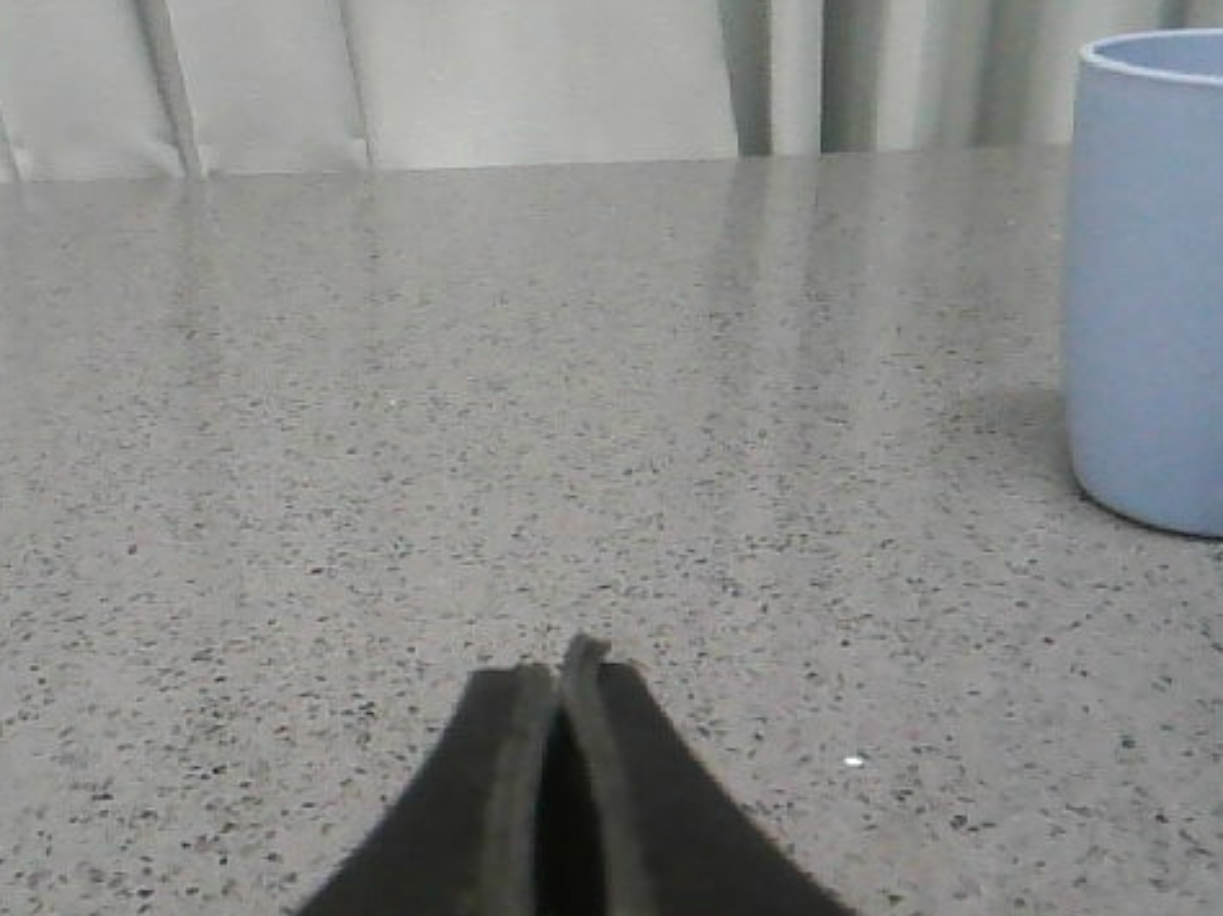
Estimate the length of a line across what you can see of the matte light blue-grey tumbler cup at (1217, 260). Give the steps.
Actual size ~ 12.0 cm
Endpoints: (1217, 29), (1217, 537)
Apparent size = 537 - 29 = 508 px
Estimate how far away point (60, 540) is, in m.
0.313
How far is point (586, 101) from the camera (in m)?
0.652
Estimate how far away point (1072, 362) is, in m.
0.306
